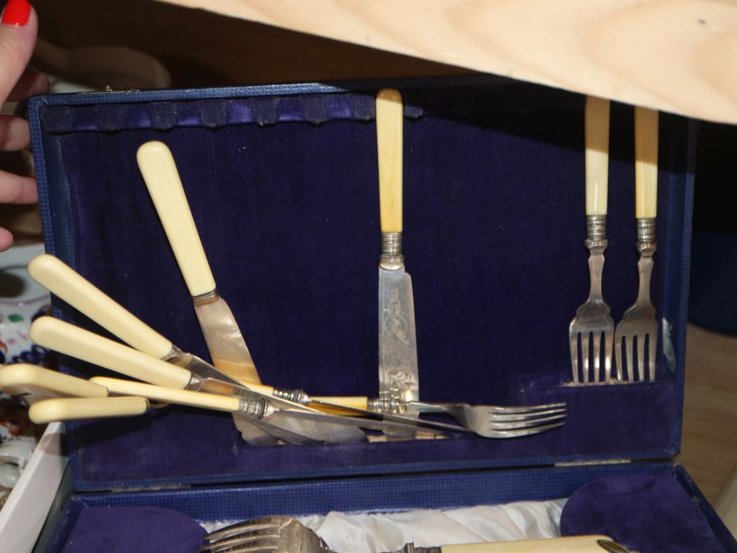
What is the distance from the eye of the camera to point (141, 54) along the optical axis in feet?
2.81

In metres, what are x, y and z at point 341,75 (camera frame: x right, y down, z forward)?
(-0.03, -0.25, 0.90)

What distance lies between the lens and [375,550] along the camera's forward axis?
2.02 feet

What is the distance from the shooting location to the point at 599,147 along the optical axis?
56 centimetres

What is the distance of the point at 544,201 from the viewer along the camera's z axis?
0.59 metres

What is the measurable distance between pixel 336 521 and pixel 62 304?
295 mm

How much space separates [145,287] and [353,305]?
173mm

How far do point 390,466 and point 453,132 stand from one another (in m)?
0.29

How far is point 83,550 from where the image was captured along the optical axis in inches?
22.7

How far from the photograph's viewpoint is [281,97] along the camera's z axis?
54 centimetres

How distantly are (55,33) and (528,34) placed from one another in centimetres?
76

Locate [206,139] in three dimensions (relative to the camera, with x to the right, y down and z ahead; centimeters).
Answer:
(-13, -11, 56)

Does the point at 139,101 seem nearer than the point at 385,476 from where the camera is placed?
Yes

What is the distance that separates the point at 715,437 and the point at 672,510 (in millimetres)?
271

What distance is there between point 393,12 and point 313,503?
17.2 inches

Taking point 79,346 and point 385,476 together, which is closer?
point 79,346

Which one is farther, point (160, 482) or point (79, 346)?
point (160, 482)

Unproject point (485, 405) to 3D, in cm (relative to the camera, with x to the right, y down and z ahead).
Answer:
(10, 11, 64)

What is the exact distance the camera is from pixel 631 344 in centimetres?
63

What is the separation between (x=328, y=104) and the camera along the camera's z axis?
54cm

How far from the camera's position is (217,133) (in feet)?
1.83
